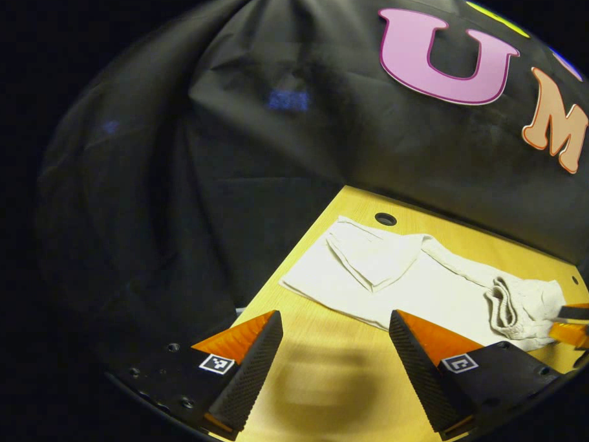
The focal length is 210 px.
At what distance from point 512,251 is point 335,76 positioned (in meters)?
0.160

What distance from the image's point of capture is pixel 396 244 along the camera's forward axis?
0.076m

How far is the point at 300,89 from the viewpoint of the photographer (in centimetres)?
9.3

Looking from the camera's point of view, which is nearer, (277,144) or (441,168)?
(441,168)

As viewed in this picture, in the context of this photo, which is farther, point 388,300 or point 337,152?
point 337,152

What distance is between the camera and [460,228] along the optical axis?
9.4cm

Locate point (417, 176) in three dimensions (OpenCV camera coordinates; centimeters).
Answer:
(6.7, -2.9, 9.7)

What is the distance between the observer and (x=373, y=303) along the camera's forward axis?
0.059 m

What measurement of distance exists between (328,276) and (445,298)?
0.158ft

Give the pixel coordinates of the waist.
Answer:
(508,304)

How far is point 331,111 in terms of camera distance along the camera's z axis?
0.317ft

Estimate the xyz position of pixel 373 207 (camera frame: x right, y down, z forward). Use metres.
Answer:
(0.045, -0.009, 0.112)

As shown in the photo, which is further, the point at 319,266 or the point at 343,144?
the point at 343,144

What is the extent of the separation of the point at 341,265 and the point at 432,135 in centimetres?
8.4

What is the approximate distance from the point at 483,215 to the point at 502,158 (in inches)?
1.67

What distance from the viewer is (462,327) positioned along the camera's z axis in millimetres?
50

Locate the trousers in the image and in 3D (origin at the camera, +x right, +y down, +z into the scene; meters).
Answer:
(414, 282), at (0.044, 0.026, 0.065)

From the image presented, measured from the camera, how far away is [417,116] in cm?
7.6

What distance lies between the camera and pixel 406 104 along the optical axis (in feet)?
0.246
